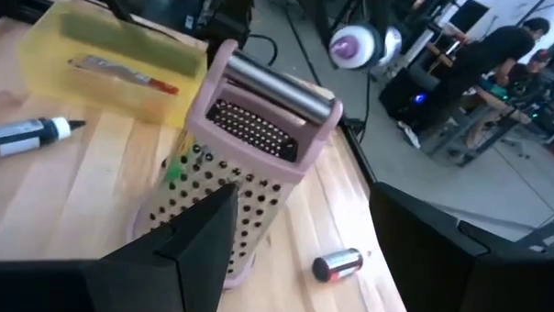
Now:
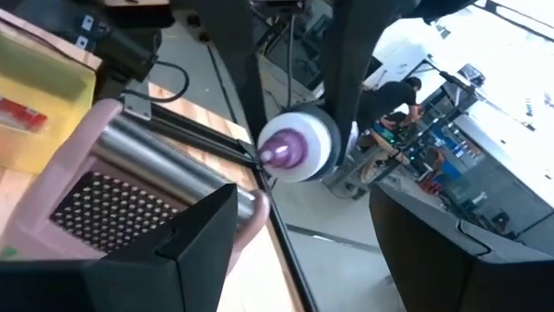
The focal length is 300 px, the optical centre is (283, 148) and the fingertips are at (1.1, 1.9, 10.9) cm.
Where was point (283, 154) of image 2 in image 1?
[344, 46]
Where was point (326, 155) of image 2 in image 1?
[370, 51]
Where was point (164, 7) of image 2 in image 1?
out of view
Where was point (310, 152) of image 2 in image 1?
[360, 48]
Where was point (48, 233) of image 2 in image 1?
[207, 124]
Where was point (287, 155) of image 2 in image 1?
[346, 47]
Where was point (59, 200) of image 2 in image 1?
[209, 105]
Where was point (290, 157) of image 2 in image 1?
[347, 49]
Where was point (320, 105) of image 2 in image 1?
[369, 21]
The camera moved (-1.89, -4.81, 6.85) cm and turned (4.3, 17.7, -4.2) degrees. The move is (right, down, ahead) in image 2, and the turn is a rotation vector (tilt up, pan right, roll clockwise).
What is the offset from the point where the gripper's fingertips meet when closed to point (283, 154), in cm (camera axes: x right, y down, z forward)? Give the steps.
Same point in image 1: (344, 46)
Lens distortion: small
With the camera's turn undone = (344, 46) rotated by (-4.3, -17.7, 4.2) degrees = (256, 73)
Disparity in y = 73 − 154 = -81 px
Pixels from centre = 73 − 148 = -75 px
Depth = (focal length × move down − pixels from centre × move ahead) ÷ disparity = (300 × (-4.81) − (-75) × 6.85) ÷ (-81) = (-1443 − (-513.75)) ÷ (-81) = -929.25 ÷ (-81) = 11.5 cm
Right of the camera = (x − centre x) × depth ÷ focal length = (283 − 283) × 11.5 ÷ 300 = 0.0 cm
Down from the camera = (y − centre y) × depth ÷ focal length = (154 − 148) × 11.5 ÷ 300 = 0.2 cm
From the fingertips = (right, down, depth) − fingertips = (0.0, 0.2, 11.5) − (1.1, 1.9, 10.9) = (-1.1, -1.7, 0.6) cm
Between the fingers? maybe
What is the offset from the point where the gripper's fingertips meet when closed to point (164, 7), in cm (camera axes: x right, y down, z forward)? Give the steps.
Same point in image 1: out of view, so can't triangulate
Depth ≈ 14.9 cm
Right of the camera = (x − centre x) × depth ÷ focal length = (164 − 283) × 14.9 ÷ 300 = -5.9 cm
Down from the camera = (y − centre y) × depth ÷ focal length = (7 − 148) × 14.9 ÷ 300 = -7.0 cm
From the fingertips = (right, down, depth) − fingertips = (-5.9, -7.0, 14.9) − (1.1, 1.9, 10.9) = (-7.0, -8.9, 4.0) cm
Between the fingers? no
